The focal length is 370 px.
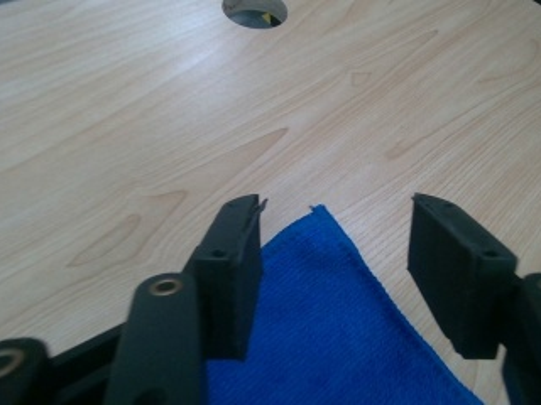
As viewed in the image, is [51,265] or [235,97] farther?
[235,97]

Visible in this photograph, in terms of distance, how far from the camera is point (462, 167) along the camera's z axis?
8.64 inches

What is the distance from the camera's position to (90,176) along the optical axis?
19.2 cm

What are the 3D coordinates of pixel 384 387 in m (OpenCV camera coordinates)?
(0.048, 0.077, 0.148)

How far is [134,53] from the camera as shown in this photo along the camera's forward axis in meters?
0.240

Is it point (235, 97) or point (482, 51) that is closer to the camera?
point (235, 97)

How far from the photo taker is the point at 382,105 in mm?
239

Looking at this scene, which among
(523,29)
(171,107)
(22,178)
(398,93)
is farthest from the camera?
(523,29)

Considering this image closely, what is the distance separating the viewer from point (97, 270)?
16.8 centimetres

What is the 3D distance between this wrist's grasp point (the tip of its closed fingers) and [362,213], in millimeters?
89

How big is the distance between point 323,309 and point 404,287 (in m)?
0.046

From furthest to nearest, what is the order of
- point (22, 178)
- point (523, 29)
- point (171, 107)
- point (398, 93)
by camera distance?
point (523, 29) → point (398, 93) → point (171, 107) → point (22, 178)

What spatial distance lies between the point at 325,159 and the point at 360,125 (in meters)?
0.038

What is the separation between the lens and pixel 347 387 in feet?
0.485

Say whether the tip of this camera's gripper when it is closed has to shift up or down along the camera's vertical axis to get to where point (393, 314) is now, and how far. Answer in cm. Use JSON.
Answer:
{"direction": "down", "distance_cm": 4.3}

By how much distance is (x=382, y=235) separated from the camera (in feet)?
0.623

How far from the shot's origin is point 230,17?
10.63 inches

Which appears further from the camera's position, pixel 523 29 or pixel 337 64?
pixel 523 29

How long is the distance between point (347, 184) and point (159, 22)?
17.3cm

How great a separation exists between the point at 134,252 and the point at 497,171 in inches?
8.49

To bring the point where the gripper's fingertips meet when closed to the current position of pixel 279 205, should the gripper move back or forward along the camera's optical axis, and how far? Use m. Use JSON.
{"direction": "forward", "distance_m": 0.081}

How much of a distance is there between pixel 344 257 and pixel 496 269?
103 millimetres

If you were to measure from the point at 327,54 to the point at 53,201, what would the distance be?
7.67 inches

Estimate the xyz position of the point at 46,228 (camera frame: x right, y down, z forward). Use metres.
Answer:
(-0.102, 0.012, 0.176)

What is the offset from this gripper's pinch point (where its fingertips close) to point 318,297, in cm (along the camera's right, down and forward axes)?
(0.3, 3.5, 5.0)

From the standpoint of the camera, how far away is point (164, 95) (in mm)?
224

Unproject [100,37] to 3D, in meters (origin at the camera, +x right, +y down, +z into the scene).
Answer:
(-0.109, -0.106, 0.244)
